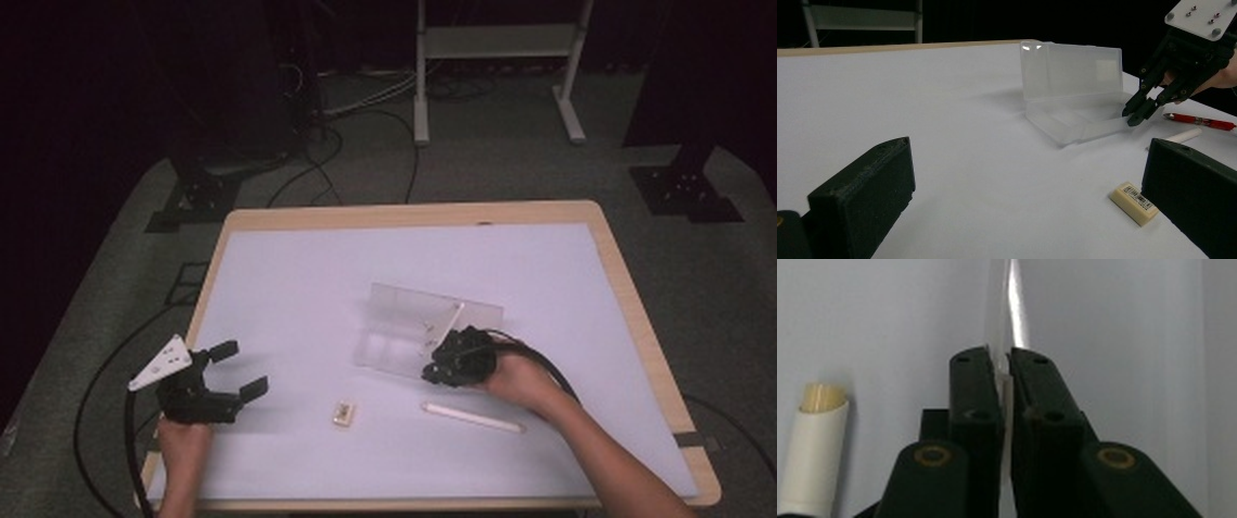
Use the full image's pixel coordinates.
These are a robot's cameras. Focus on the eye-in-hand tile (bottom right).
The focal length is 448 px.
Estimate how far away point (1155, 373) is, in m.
0.130
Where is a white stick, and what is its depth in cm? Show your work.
Pixel: (812, 449)
Edges: (790, 444), (842, 453)
Size in the image = √((842 - 790)² + (453 - 444)²) = 53 px
Real size ≈ 1.3 cm
Distance from the camera = focal length · real size / size in the image = 448 · 1.3 / 53 = 11.0 cm
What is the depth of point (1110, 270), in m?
0.137
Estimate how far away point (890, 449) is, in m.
0.120
